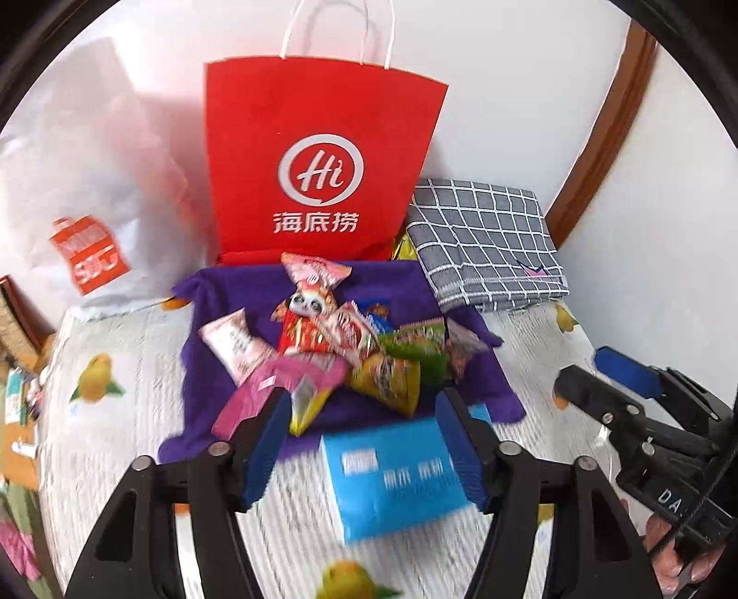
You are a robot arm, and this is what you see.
Q1. Can you tell me whether the spot at pixel (432, 291) or the red paper carrier bag seen at (322, 165) is closer to the camera? Use a full sentence.
A1. Of the spot at pixel (432, 291) and the red paper carrier bag seen at (322, 165), nearest the camera position is the red paper carrier bag seen at (322, 165).

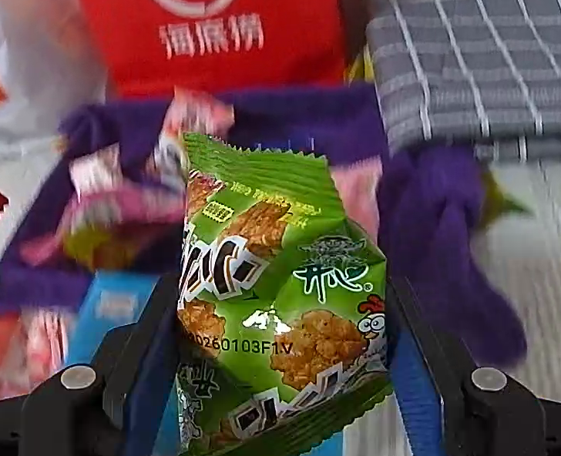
Q2. Can you tell me whether the spot at pixel (474, 133) or the spot at pixel (293, 215) is closer to the camera? Use a full sentence.
A2. Of the spot at pixel (474, 133) and the spot at pixel (293, 215), nearest the camera position is the spot at pixel (293, 215).

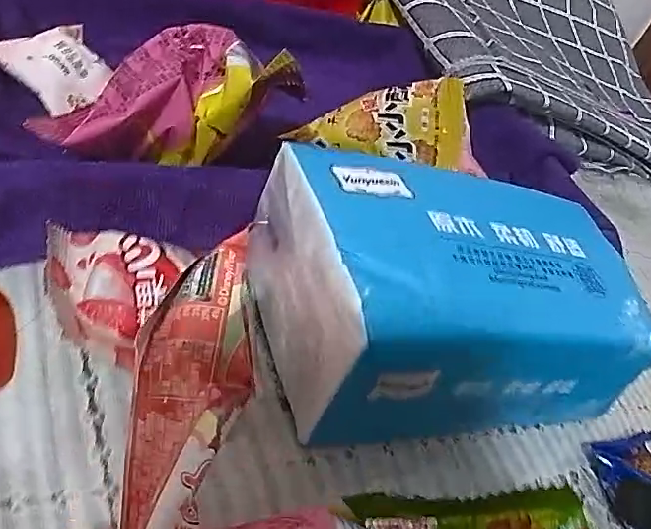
Q3. Can you tell me whether the spot at pixel (559, 277) or the spot at pixel (332, 19) is closer to the camera? Use a full sentence.
A3. Of the spot at pixel (559, 277) and the spot at pixel (332, 19), nearest the camera position is the spot at pixel (559, 277).

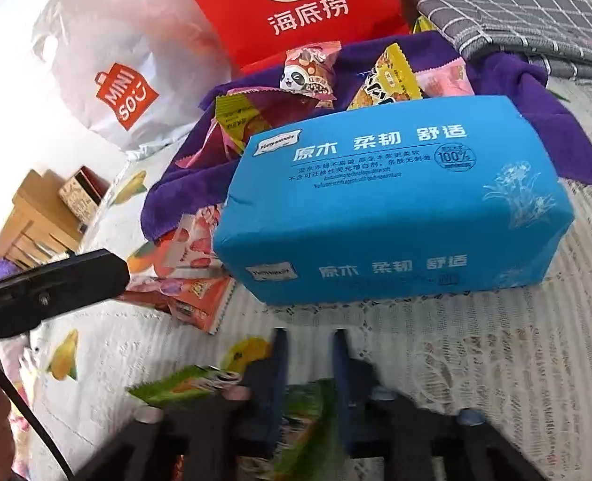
Q4. Can you tell me whether the spot at pixel (418, 75) or the spot at pixel (155, 164) is closer to the camera? Use a full sentence.
A4. Of the spot at pixel (418, 75) and the spot at pixel (155, 164), nearest the camera position is the spot at pixel (418, 75).

